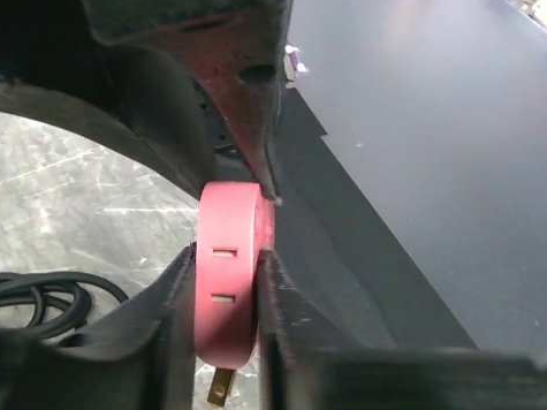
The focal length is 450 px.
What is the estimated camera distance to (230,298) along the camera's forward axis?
0.410 feet

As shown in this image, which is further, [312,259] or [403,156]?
[403,156]

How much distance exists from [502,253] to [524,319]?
2.22 inches

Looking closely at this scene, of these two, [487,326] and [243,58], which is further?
[487,326]

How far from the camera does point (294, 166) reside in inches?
15.71

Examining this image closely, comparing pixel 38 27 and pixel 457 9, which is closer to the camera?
pixel 38 27

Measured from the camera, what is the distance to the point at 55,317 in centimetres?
29.5

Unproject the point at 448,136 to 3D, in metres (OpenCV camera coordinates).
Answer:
(0.173, -0.068, 0.456)

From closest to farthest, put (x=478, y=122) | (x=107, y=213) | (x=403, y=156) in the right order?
1. (x=107, y=213)
2. (x=403, y=156)
3. (x=478, y=122)

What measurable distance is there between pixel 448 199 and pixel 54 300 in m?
0.33

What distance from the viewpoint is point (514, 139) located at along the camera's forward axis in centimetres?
47.0

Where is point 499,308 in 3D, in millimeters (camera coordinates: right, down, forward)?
(175, 80, 358)

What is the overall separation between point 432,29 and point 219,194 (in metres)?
0.52

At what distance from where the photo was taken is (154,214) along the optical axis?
35.3 cm

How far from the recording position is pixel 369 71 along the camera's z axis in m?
0.49

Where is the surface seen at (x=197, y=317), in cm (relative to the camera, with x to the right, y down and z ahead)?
(-1.8, 2.7, 10.6)

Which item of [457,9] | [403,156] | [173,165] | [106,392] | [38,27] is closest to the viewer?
[106,392]

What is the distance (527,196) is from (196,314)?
0.41m

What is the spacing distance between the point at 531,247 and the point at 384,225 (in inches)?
5.20

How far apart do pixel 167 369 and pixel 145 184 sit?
0.31 m

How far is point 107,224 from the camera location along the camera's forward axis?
1.118ft

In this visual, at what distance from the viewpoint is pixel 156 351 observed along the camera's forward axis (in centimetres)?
6.7

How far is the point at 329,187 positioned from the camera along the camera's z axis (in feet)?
1.29
